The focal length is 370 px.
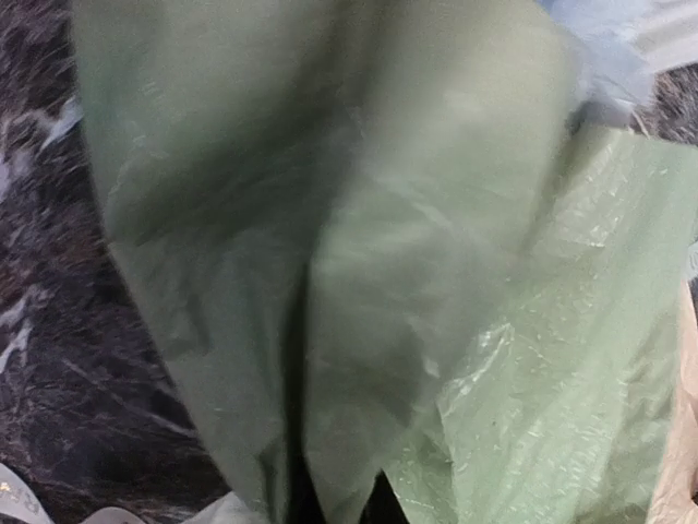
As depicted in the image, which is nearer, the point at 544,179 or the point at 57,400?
the point at 57,400

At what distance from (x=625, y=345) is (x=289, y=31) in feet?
0.675

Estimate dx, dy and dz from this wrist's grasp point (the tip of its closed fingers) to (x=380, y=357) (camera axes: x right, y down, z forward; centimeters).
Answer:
(1.0, -2.6, 1.8)

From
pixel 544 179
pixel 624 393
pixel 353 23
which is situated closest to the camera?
pixel 353 23

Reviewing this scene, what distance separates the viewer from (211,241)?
3.93 inches

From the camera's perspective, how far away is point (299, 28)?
0.322 ft

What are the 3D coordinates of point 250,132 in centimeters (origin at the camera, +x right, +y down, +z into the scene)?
(-2.5, -3.6, 9.8)

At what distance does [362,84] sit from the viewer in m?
0.107

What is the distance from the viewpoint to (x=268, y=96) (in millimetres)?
98

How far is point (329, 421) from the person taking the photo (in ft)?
0.340

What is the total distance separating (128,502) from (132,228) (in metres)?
0.093

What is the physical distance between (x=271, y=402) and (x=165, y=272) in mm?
48

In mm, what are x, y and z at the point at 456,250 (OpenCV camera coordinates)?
(37, -4, 116)

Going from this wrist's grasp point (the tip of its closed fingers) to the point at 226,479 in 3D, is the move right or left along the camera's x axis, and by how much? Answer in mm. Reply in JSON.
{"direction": "left", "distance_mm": 39}

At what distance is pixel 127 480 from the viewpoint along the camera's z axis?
9.6 centimetres

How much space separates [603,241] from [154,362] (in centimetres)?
18.6

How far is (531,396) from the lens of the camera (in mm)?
131

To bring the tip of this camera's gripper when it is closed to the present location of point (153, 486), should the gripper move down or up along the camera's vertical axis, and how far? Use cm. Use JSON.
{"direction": "down", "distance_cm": 2.0}

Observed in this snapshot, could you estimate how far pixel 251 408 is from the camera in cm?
10.2

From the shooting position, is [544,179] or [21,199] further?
[544,179]

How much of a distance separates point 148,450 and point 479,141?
0.149m

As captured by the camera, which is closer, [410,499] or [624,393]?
[410,499]

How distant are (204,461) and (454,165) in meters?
0.125

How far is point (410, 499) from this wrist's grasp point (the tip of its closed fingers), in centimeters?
4.5

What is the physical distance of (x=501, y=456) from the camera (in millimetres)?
127

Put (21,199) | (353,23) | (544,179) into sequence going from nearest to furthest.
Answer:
(21,199)
(353,23)
(544,179)

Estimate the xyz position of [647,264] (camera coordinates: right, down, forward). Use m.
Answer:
(0.169, 0.001, 0.157)
